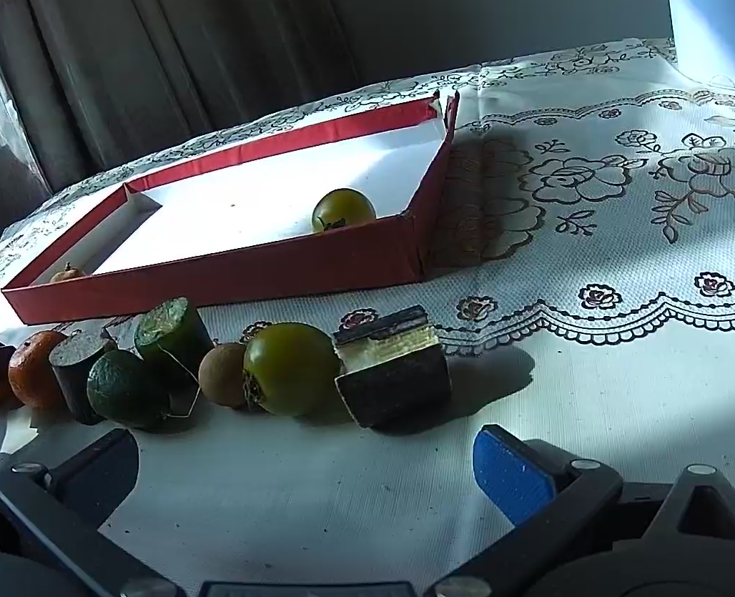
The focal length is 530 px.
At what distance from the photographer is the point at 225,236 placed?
363mm

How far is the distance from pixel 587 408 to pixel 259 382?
11.2 centimetres

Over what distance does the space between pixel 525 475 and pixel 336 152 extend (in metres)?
0.344

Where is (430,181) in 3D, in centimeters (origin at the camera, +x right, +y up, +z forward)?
(3.3, 5.9, 26.7)

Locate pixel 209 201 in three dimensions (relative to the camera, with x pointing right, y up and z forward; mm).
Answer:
(-130, 81, 427)

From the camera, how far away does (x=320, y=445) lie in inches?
7.09

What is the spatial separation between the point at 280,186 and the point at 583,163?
8.80 inches

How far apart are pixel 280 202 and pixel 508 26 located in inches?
37.68

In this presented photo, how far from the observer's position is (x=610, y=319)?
0.192m

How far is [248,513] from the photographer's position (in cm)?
16.1

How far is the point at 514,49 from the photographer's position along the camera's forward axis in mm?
1097

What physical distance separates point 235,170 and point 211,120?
2.196 ft

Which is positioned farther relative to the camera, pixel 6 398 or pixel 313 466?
pixel 6 398

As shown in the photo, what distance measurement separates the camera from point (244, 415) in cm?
20.4

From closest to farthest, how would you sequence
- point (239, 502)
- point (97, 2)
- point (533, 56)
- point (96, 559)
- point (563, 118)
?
point (96, 559) → point (239, 502) → point (563, 118) → point (533, 56) → point (97, 2)

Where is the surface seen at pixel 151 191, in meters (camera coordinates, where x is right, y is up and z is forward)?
(-0.201, 0.103, 0.470)

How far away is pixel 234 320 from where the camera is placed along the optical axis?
0.269 m

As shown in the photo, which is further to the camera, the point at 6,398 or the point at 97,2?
the point at 97,2

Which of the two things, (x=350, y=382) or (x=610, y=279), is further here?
(x=610, y=279)

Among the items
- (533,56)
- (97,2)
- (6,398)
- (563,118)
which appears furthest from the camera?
(97,2)

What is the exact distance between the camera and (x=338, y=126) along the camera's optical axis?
40.2 cm

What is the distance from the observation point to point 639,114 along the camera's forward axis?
1.139ft
